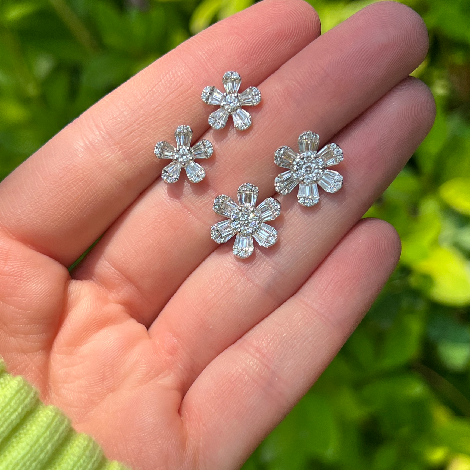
[request] How much jaw opening does the diamond flower stud earring seen at (308,168) require?
[reply] 1.3 centimetres
[request] Where along the depth axis is the diamond flower stud earring seen at (308,168), counting from the camera?
a. 13.2 centimetres
b. 6.8 centimetres
[reply] a
